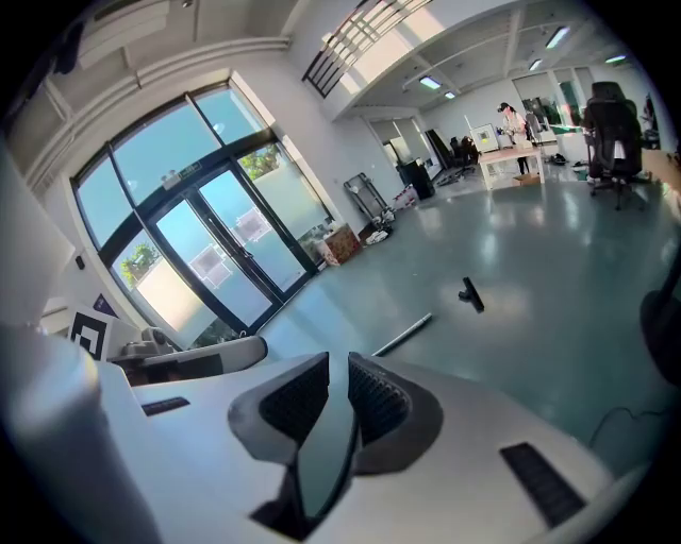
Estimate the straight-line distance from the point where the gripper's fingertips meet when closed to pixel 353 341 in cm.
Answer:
119.9

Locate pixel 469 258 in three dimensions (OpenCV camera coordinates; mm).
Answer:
(1100, -121, 1148)

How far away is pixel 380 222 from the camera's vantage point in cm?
291.8

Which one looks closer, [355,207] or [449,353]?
[449,353]

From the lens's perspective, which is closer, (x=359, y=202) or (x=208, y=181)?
(x=208, y=181)

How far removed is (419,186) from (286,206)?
333.3 cm

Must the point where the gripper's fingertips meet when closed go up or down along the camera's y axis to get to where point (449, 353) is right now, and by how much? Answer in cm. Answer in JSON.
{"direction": "down", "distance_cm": 38.3}

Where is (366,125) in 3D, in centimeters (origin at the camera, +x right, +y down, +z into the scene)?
(67.6, -363.0, 315.0)

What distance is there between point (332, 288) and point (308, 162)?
2175 mm

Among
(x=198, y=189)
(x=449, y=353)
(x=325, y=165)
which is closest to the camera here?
(x=449, y=353)

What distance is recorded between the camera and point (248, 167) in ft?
7.256

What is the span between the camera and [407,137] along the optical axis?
14.537 ft

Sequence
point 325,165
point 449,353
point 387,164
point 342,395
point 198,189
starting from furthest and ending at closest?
point 387,164, point 325,165, point 198,189, point 342,395, point 449,353

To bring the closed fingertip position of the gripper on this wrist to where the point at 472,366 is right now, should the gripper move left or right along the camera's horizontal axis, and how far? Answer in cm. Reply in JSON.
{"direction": "right", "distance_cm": 66.6}

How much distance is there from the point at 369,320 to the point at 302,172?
2.755 m

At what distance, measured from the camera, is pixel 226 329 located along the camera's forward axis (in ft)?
6.998

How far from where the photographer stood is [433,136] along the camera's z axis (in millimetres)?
4645

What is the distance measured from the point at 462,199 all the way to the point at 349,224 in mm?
2010

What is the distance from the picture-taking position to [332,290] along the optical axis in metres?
2.095

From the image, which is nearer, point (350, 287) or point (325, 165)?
point (350, 287)

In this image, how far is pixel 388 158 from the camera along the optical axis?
355.1cm

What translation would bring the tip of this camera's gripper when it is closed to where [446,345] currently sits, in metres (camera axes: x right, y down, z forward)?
(0.610, 0.357, 0.665)

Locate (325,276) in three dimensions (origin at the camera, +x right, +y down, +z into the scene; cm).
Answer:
(-22.7, 6.1, 262.1)

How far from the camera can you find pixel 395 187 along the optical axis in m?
3.646

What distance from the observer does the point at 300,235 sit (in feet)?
9.140

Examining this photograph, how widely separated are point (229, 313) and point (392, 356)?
2.344 meters

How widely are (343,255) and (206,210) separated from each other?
224.4cm
